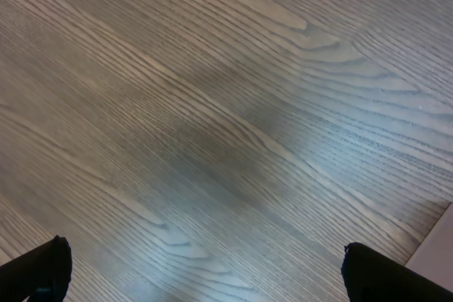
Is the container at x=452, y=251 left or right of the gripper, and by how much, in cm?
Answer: 25.2 to the right
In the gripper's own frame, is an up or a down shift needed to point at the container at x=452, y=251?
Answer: down
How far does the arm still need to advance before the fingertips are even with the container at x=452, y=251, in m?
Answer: 0.142
